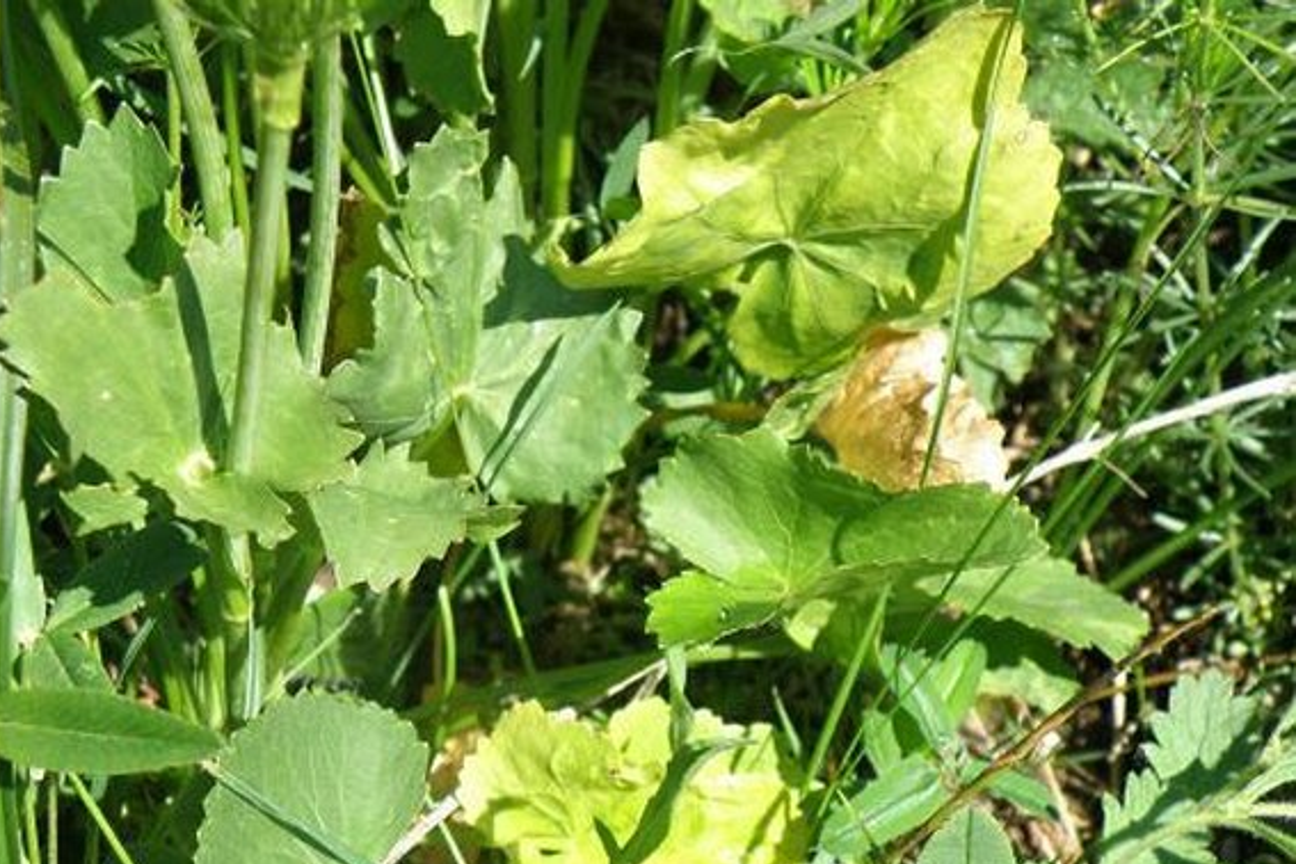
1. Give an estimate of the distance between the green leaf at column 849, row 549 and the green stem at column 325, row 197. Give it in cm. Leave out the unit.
12.2
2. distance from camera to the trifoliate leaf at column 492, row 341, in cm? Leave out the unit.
57.0
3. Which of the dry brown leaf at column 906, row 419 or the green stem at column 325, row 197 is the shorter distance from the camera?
green stem
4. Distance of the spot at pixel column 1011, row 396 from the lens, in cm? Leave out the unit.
69.3
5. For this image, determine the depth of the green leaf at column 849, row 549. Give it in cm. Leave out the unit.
56.1
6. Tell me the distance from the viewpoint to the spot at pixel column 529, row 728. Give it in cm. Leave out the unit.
55.4
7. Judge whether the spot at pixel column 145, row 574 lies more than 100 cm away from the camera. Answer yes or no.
no
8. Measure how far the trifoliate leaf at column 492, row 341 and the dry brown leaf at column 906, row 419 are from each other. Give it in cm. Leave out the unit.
8.2
